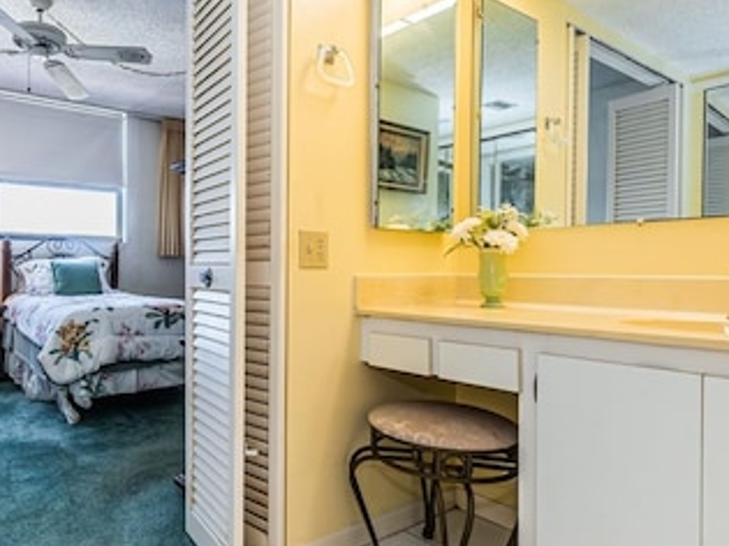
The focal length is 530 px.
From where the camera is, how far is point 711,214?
1904 mm

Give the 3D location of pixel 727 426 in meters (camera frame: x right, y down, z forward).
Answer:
(0.67, 0.31, 1.24)

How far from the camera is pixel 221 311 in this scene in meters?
1.59

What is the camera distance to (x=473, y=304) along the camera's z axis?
224 cm

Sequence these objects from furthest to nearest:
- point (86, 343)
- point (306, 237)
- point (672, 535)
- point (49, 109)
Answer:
point (49, 109), point (86, 343), point (306, 237), point (672, 535)

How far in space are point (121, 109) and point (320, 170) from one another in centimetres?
401

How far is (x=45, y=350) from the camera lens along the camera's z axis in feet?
9.26

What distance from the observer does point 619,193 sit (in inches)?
81.6

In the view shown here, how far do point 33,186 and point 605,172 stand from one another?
452cm

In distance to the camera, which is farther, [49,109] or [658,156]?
[49,109]

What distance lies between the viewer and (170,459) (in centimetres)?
247

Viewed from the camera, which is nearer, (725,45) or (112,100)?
(725,45)

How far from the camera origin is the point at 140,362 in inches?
127

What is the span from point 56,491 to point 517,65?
8.35ft

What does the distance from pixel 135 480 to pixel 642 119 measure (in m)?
2.40

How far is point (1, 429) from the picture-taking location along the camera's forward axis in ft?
8.67

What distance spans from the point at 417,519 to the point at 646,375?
3.72ft

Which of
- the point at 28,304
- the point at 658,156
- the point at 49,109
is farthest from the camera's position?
the point at 49,109

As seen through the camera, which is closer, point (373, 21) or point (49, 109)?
point (373, 21)

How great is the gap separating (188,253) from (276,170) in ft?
1.50

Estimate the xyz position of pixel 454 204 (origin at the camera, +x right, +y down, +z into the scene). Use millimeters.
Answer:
(311, -267, 2289)

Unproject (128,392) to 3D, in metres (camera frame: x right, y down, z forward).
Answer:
(-1.57, 0.79, 3.17)

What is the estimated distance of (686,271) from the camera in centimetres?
194
